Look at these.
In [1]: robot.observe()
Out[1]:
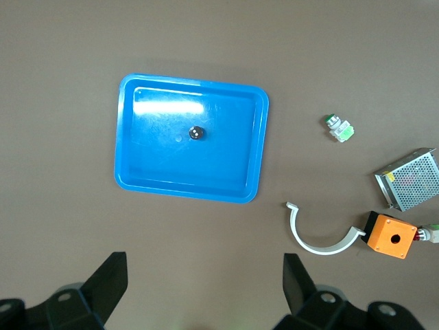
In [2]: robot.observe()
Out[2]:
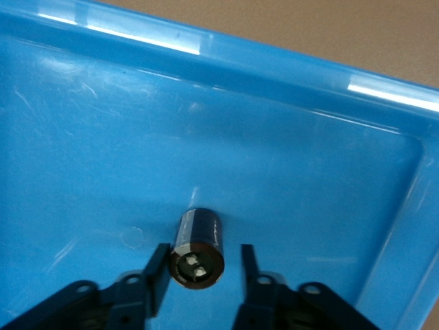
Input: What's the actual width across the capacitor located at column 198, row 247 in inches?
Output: 1.1 in
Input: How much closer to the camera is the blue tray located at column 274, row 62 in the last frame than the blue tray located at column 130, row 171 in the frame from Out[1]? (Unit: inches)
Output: 20.1 in
